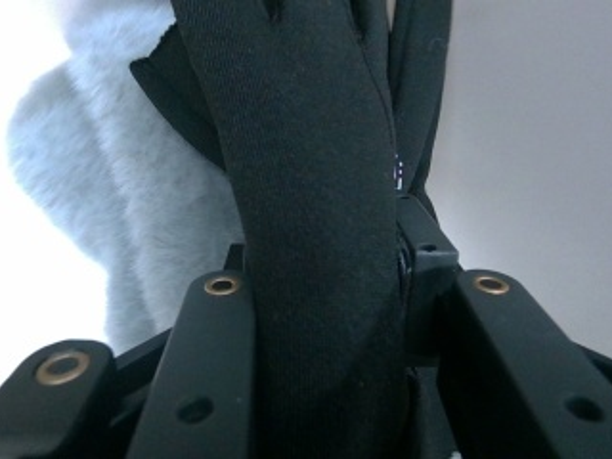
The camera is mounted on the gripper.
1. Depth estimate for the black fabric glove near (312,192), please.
Estimated at 7.5 cm.
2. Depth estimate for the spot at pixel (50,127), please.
Estimated at 14.4 cm.
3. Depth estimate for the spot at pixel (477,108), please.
Estimated at 23.1 cm.
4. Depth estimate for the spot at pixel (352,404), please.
Estimated at 7.4 cm.
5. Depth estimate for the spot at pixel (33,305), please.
Estimated at 15.2 cm.
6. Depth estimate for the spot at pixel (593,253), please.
Estimated at 23.4 cm.
